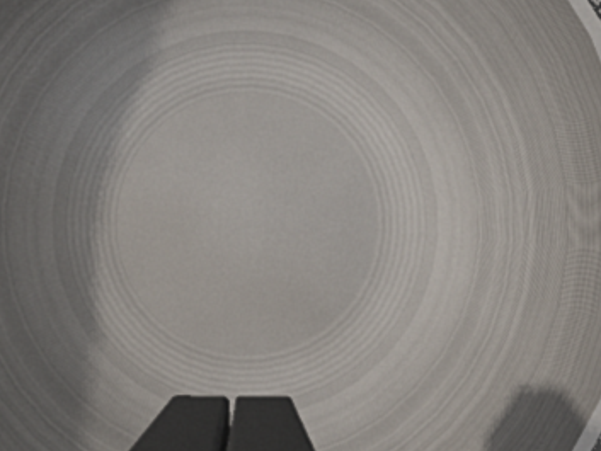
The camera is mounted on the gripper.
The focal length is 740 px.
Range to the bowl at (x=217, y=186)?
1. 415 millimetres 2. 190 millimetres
2
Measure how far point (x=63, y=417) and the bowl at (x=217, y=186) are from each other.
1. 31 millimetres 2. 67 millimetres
2
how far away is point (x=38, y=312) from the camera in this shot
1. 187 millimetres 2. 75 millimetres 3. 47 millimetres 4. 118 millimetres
1
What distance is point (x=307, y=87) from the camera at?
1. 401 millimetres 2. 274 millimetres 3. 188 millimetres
3
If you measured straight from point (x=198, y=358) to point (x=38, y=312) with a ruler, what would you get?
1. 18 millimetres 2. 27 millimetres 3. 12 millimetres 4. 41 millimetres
4
